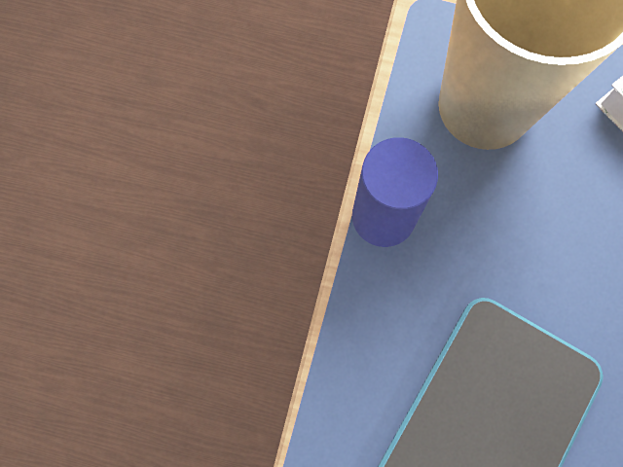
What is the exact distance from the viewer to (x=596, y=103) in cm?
40.5

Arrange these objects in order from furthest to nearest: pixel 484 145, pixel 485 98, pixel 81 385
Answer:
pixel 81 385
pixel 484 145
pixel 485 98

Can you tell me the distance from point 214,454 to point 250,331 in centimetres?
18.1

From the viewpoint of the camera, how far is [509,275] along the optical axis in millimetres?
379

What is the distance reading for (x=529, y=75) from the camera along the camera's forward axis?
29.8cm

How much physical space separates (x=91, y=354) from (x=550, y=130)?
33.17 inches

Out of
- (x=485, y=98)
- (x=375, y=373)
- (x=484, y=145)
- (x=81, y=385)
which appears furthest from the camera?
(x=81, y=385)

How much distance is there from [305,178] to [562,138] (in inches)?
30.10

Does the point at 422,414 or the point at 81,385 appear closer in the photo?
the point at 422,414

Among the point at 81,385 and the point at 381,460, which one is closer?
the point at 381,460

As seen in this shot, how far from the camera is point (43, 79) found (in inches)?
46.84

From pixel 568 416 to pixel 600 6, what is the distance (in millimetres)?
190

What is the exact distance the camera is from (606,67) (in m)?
0.412

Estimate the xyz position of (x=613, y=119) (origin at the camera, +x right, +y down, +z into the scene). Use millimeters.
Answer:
(166, -63, 402)

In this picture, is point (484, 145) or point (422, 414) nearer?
point (422, 414)

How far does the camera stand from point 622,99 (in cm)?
38.7

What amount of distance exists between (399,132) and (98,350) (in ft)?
2.615

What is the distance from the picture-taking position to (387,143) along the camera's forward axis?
1.071 ft

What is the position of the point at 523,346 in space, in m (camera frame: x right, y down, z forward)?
(0.104, 0.056, 0.361)

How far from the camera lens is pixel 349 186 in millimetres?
392

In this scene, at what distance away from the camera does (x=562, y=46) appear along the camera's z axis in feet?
1.178

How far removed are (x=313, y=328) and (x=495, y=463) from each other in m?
0.108

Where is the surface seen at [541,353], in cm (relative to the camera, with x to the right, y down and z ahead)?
(11.3, 5.9, 36.0)
